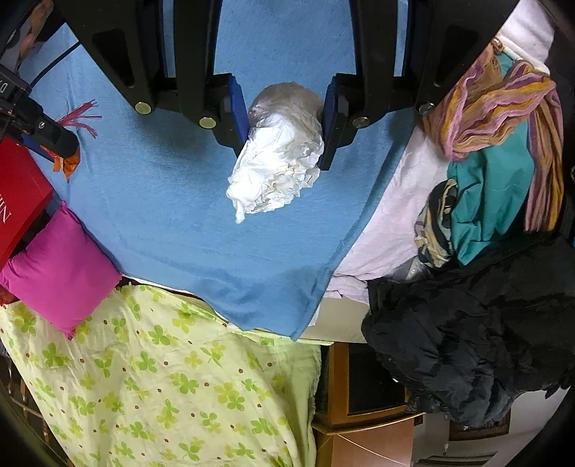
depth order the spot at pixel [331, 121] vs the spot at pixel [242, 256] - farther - the spot at pixel [242, 256]
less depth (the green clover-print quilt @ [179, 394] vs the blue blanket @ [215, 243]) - the blue blanket
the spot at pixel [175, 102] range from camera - 6.5 centimetres
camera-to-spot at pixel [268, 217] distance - 36.0 centimetres
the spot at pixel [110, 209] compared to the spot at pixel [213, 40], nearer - the spot at pixel [213, 40]
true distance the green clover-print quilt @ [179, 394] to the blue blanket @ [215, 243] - 76.8 centimetres
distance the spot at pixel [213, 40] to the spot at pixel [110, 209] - 48.9 centimetres
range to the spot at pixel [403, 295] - 40.1 centimetres
